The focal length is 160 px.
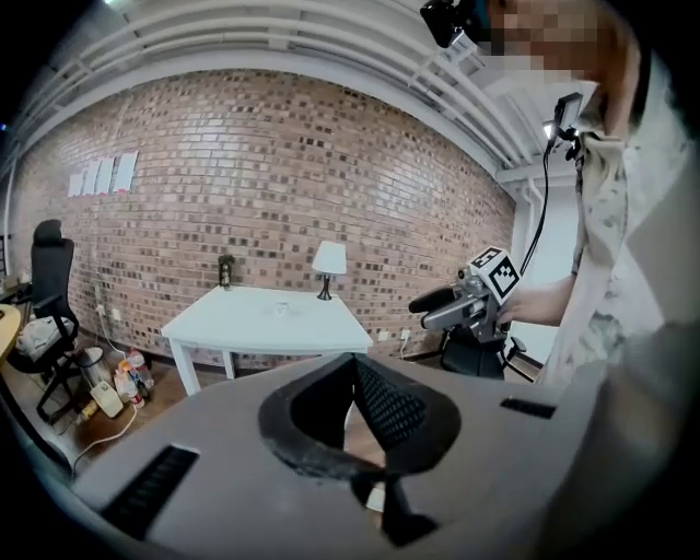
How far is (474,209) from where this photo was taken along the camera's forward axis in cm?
161.2

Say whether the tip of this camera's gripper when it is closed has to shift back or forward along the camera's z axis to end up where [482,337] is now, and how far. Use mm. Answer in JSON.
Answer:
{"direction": "forward", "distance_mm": 141}

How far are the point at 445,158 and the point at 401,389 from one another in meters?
2.02

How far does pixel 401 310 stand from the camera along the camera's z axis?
1.50 m

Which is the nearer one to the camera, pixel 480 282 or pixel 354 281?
pixel 480 282

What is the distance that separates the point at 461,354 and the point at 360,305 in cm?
98.4

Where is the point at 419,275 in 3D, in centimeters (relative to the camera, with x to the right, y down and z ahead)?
(63.9, -2.1, 148.4)

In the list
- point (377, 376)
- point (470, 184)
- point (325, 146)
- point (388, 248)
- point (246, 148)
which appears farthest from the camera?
point (470, 184)

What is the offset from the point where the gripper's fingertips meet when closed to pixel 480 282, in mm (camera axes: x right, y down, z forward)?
(200, -45, 117)

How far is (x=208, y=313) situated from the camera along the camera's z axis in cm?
56.9

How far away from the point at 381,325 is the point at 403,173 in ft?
4.36

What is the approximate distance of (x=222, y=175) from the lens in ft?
2.57

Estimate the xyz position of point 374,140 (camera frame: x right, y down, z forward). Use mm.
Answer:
(180, -1064, 1061)

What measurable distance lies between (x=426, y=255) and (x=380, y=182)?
77.5cm

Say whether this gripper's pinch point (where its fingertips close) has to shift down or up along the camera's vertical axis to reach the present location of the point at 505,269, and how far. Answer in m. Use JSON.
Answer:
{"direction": "up", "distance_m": 0.066}

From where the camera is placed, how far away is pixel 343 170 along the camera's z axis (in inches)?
41.08

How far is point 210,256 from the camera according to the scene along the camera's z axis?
868 mm

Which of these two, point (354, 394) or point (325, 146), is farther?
point (325, 146)

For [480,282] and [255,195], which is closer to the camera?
[480,282]

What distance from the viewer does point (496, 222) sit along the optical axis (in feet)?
6.09

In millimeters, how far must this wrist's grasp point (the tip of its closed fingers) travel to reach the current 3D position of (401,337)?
1655

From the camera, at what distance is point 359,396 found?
0.10m

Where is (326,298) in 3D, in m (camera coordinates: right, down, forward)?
(-0.161, 0.135, 1.058)

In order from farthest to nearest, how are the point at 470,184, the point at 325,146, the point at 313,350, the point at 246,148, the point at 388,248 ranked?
1. the point at 470,184
2. the point at 388,248
3. the point at 325,146
4. the point at 246,148
5. the point at 313,350

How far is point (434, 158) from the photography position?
1282 millimetres

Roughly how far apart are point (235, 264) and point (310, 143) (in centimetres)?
94.3

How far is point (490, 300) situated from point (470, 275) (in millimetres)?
55
